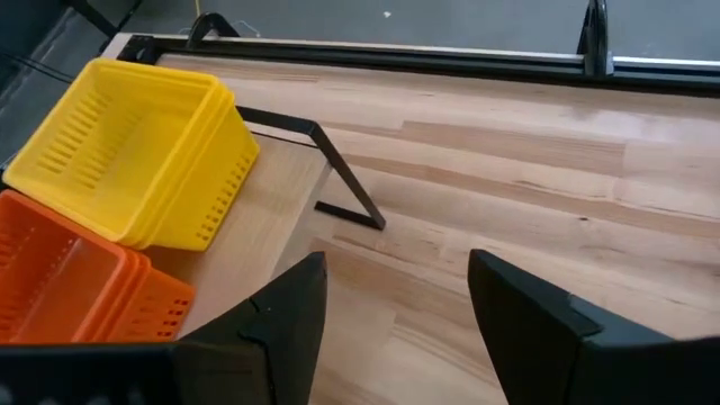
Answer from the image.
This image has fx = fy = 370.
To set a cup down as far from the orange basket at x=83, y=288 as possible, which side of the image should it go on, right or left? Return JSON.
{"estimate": "right"}
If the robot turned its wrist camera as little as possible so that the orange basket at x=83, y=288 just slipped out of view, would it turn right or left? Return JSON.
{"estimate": "right"}
